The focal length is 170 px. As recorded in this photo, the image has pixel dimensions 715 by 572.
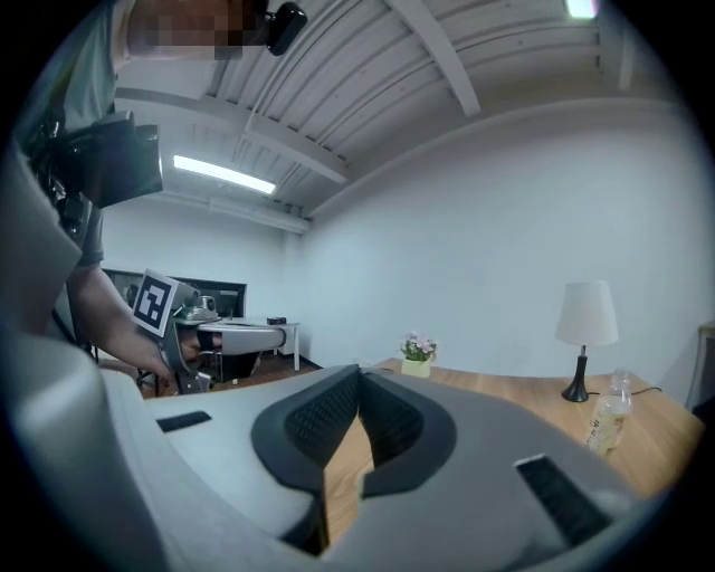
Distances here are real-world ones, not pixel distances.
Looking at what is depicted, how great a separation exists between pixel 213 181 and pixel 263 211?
0.94 metres

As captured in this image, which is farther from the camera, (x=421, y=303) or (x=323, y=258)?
(x=323, y=258)

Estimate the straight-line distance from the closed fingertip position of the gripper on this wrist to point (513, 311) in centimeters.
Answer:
118.9

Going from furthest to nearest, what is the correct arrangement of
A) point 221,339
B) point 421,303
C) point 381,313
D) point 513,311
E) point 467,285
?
point 381,313, point 421,303, point 467,285, point 513,311, point 221,339

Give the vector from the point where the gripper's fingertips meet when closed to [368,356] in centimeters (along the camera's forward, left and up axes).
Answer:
(147.6, -11.3, -67.6)

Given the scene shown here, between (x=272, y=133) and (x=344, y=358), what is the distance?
7.803ft

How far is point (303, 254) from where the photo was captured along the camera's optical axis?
2596 mm

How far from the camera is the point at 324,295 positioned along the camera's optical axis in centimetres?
211.9

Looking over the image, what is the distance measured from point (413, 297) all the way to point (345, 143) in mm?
1739

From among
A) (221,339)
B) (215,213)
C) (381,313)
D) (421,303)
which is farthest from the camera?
(215,213)

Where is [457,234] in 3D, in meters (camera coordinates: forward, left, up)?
(1.075, -0.707, 0.342)

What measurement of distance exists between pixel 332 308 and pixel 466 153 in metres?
1.99

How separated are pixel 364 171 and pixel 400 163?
39.8 centimetres

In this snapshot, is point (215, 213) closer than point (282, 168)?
No

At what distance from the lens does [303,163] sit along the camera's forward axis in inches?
59.26

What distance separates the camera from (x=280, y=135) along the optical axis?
3.958 feet

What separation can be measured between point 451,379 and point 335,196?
2132 mm

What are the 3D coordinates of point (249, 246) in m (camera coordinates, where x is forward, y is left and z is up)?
(2.515, 1.782, 0.600)

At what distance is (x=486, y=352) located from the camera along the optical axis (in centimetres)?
90.1

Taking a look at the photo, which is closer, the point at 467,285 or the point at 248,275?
the point at 467,285

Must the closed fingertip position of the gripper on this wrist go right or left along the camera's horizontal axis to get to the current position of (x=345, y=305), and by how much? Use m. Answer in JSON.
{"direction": "left", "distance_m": 0.119}

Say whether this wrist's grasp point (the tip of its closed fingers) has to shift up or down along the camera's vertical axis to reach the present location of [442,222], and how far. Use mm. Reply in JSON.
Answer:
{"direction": "up", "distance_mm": 497}

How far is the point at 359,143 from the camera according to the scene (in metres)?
1.54

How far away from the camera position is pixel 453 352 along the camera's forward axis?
3.460 ft

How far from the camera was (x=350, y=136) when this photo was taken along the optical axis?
1449 mm

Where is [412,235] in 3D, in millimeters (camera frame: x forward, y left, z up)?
(1328, -454, 388)

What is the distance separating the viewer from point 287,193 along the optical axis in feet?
7.96
